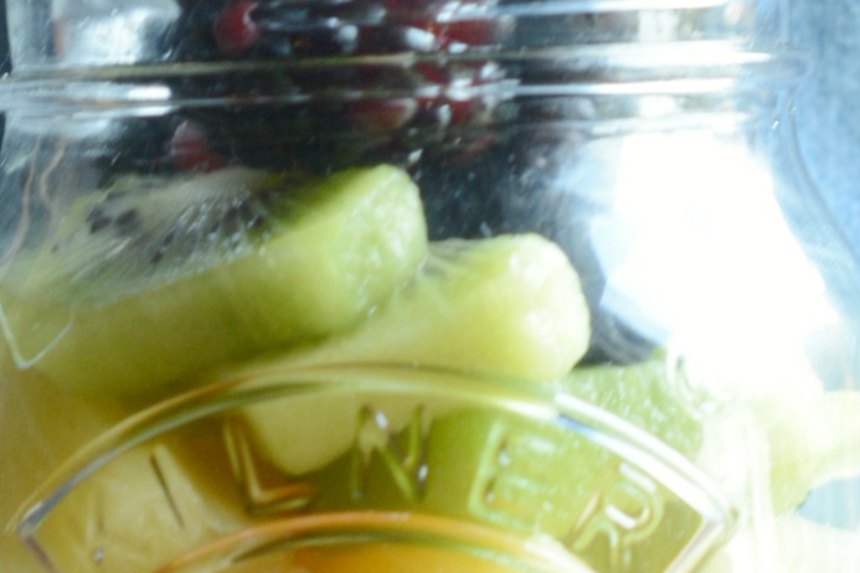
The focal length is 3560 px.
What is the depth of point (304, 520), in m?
0.30
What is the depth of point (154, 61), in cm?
32.3
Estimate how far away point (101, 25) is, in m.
0.33
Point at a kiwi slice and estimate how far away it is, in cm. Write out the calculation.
Position in the image: (207, 278)
Edge pixels: (4, 329), (423, 223)
Size in pixels = sqrt((423 - 4)^2 + (329 - 223)^2) = 432 px
Actual size: about 3.7 cm
Distance from the camera = focal length * actual size / size in pixels = 3560 * 3.7 / 432 = 30.5 cm
